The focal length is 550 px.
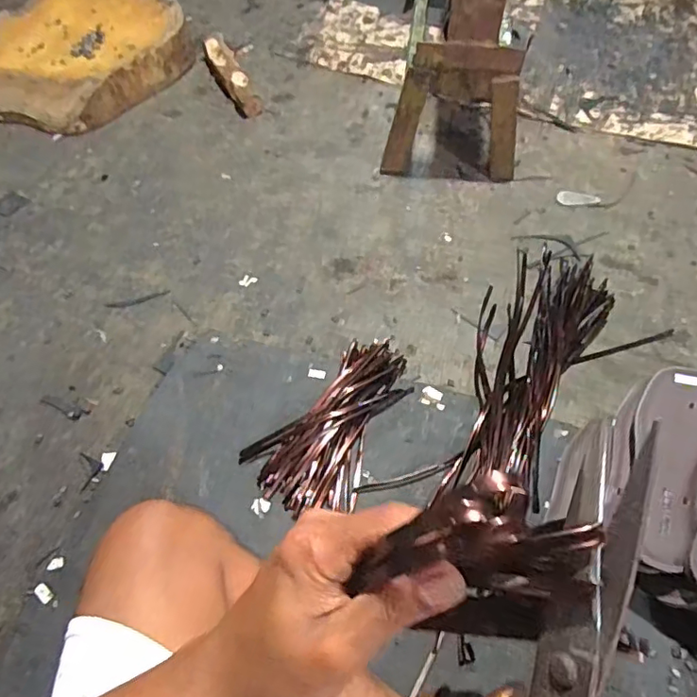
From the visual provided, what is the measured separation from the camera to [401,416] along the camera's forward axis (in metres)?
0.756

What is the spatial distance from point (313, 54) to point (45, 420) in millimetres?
984

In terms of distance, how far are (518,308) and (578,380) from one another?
146 mm

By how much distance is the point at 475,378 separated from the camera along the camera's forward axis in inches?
31.40

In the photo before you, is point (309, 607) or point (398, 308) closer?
point (309, 607)

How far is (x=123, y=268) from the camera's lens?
3.070 ft

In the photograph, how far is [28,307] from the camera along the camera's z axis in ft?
2.969

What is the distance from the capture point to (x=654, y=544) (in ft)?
1.895

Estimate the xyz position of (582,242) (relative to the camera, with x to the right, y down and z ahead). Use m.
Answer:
(0.395, -0.179, 0.933)

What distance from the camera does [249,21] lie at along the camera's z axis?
1.357m

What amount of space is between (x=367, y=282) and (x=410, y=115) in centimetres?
29.9

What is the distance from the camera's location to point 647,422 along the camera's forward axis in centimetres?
65.0

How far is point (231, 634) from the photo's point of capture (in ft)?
0.801

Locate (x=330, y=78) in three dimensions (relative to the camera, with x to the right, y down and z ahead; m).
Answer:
(-0.041, -0.600, 1.241)

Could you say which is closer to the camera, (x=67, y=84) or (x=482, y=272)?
(x=482, y=272)

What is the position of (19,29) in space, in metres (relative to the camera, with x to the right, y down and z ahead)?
(-0.732, -0.709, 1.246)

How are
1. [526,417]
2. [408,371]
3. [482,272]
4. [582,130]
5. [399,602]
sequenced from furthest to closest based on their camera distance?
1. [582,130]
2. [482,272]
3. [408,371]
4. [526,417]
5. [399,602]

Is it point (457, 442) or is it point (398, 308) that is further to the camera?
point (398, 308)

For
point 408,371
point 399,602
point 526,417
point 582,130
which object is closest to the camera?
point 399,602

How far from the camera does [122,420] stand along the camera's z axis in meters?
0.775

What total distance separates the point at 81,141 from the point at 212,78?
12.28 inches

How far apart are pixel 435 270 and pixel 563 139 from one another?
431 millimetres

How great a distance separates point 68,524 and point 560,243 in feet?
2.789
